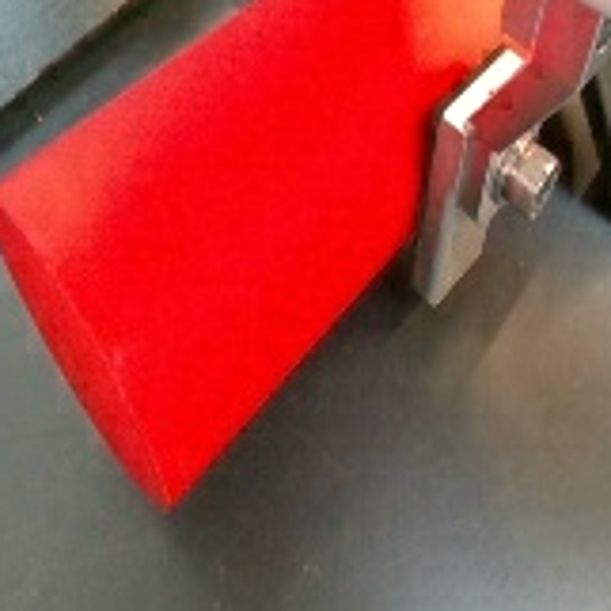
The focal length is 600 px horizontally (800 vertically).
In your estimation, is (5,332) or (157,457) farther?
(5,332)

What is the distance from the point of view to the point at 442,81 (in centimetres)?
12.4

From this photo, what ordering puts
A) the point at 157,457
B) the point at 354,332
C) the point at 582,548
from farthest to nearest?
the point at 354,332, the point at 582,548, the point at 157,457

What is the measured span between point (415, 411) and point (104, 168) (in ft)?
0.252

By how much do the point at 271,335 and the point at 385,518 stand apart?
40mm

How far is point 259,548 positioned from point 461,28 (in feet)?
0.310

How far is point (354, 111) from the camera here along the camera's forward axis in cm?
11.3

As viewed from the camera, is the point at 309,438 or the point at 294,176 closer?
the point at 294,176

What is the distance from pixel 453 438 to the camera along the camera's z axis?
0.131 meters

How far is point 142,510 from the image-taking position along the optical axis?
5.00 inches

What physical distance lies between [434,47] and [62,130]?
0.114 metres

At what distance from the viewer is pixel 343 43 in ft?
0.379

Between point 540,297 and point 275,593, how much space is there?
83mm

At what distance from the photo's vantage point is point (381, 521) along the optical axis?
4.88 inches

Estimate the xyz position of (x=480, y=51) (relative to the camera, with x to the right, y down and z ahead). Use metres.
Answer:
(0.039, -0.043, 0.132)

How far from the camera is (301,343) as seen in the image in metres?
0.116

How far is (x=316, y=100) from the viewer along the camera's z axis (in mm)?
110

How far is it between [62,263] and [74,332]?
11mm

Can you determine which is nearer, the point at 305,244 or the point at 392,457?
the point at 305,244

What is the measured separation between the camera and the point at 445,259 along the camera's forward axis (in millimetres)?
130

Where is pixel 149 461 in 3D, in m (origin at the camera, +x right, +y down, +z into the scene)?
(-0.026, 0.020, 0.101)

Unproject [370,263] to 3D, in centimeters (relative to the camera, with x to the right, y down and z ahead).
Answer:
(1.3, -0.7, 12.4)

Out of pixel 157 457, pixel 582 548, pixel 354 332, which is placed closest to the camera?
pixel 157 457
